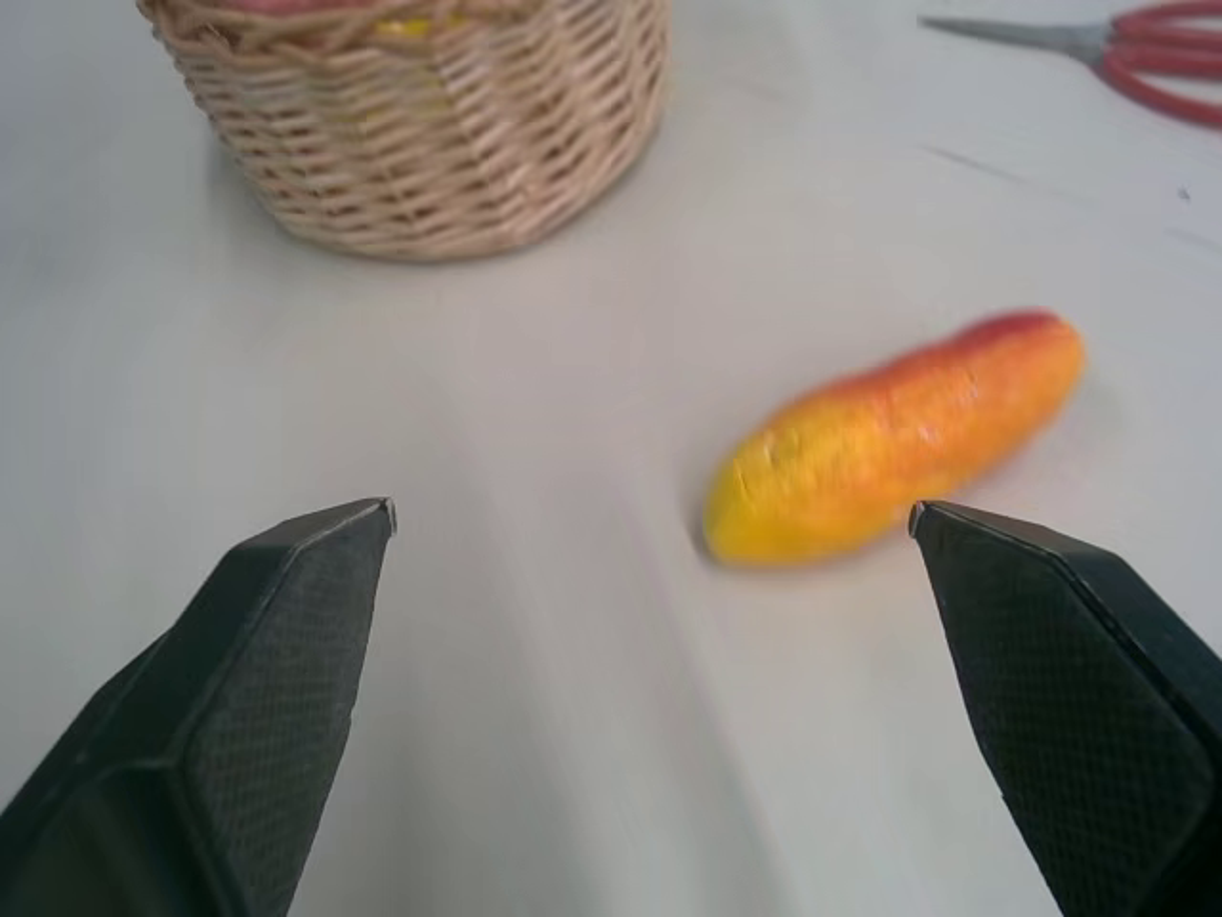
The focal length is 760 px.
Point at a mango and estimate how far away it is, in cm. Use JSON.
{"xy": [896, 436], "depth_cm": 20.6}
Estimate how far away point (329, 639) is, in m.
0.08
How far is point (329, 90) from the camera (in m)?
0.25
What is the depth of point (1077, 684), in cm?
6.8
